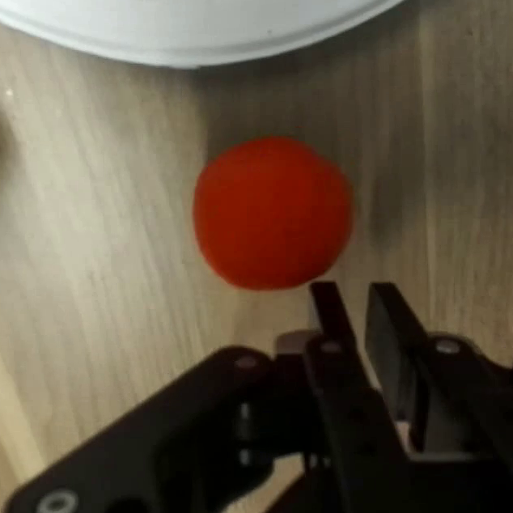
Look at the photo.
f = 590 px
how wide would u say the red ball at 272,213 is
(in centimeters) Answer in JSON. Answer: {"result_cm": 4.1}
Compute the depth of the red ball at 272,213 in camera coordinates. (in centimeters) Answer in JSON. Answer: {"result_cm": 14.5}
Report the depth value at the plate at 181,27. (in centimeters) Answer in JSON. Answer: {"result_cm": 15.0}
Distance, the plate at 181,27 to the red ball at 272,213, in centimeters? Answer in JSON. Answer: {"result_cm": 5.3}
